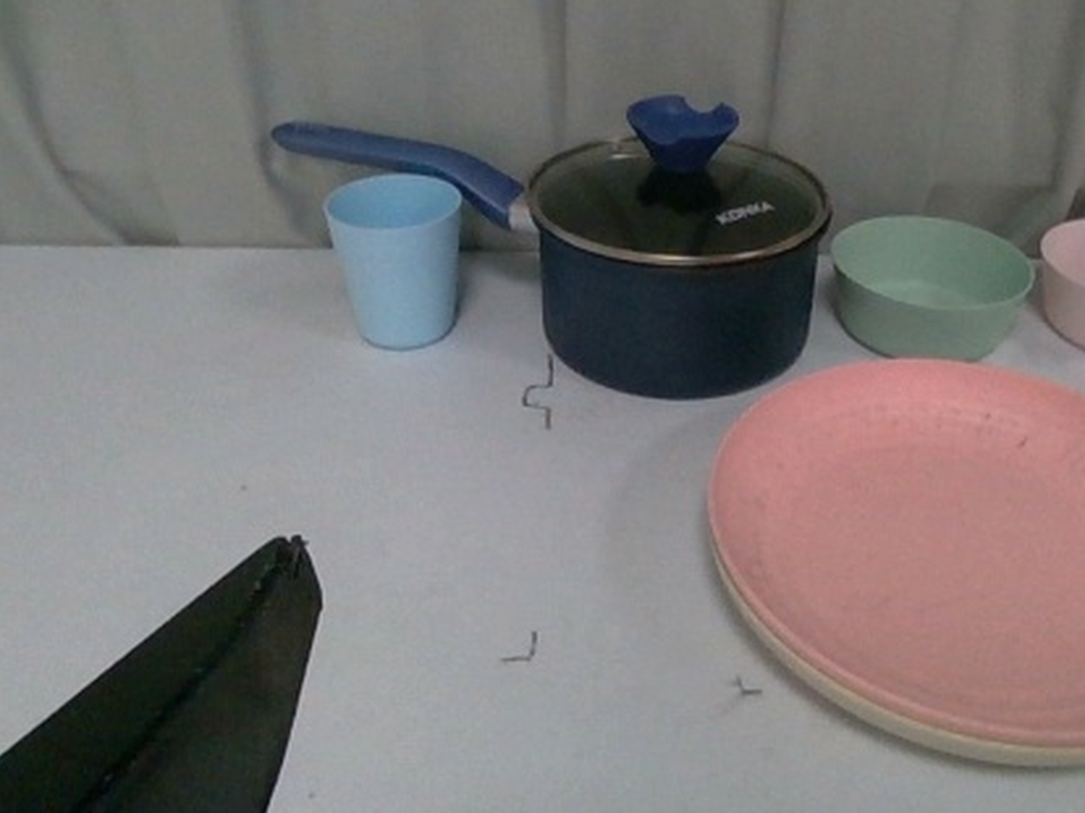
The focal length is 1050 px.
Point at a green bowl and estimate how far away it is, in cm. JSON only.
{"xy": [908, 260], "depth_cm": 67.8}
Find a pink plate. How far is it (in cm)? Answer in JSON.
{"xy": [950, 536], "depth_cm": 46.7}
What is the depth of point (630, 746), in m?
0.384
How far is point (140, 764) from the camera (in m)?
0.071
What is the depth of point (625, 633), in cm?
42.8
